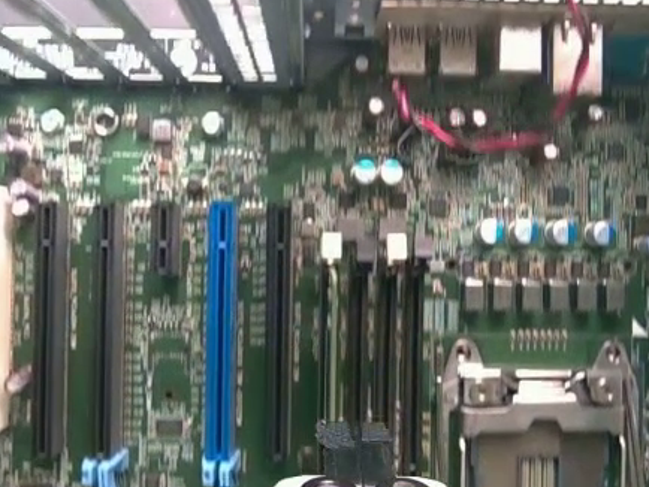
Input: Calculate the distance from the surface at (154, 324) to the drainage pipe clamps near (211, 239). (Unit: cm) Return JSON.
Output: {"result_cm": null}
Input: Estimate the camera's range to the surface at (543, 413). (Unit: cm) Return JSON.
Output: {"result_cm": 21.1}
